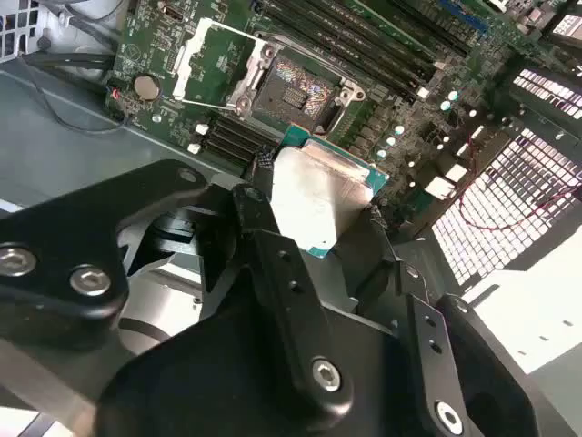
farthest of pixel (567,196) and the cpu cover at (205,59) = The cpu cover at (205,59)
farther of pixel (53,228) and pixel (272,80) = Pixel (272,80)
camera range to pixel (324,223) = 0.149 meters
